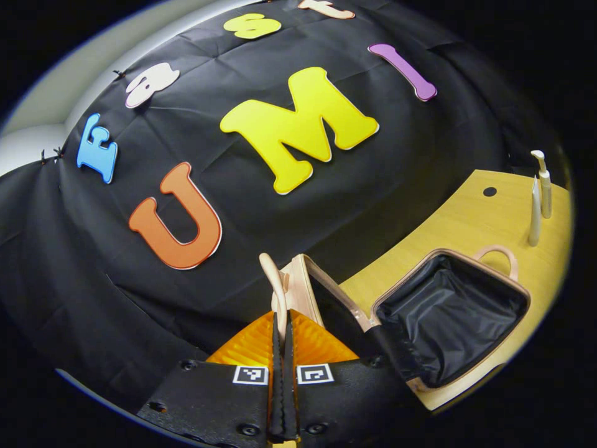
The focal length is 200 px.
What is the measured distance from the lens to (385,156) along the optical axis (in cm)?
44.4

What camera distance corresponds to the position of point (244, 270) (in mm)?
497

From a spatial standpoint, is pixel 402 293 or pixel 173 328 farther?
pixel 173 328

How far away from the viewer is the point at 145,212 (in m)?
0.45

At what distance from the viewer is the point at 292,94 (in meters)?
0.39

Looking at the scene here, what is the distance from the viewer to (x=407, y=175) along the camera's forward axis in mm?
461

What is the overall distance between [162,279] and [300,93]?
718mm

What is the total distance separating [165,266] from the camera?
0.48 m

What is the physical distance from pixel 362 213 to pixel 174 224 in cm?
50.2

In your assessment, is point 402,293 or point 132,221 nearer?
point 402,293

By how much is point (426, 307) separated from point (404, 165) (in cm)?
39.5

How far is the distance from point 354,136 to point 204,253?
1.699ft

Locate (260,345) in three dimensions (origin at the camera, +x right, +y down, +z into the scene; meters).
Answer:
(-0.020, 0.075, 0.088)

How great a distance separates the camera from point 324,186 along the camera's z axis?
45.7 centimetres

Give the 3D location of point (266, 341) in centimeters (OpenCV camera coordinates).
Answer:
(-1.7, 7.5, 9.2)

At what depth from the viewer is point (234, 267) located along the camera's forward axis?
49.3cm

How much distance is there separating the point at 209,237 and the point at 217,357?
1.466 feet

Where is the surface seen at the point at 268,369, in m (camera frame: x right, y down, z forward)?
(-0.011, 0.072, 0.063)

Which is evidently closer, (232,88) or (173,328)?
(232,88)

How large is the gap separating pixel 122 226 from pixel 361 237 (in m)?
0.73

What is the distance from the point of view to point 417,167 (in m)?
0.46
